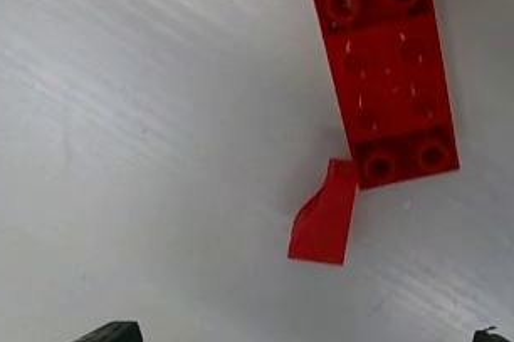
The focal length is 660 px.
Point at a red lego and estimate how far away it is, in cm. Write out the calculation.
Position in the image: (373, 10)
Opposite edges: (335, 83), (442, 59)
Size in the image = √((442 − 335)² + (83 − 59)²) = 110 px
Real size ≈ 3.1 cm
Depth = focal length × real size ÷ size in the image = 660 × 3.1 ÷ 110 = 18.6 cm
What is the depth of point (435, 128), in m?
0.20
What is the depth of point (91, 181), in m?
0.23
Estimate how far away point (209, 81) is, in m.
0.21
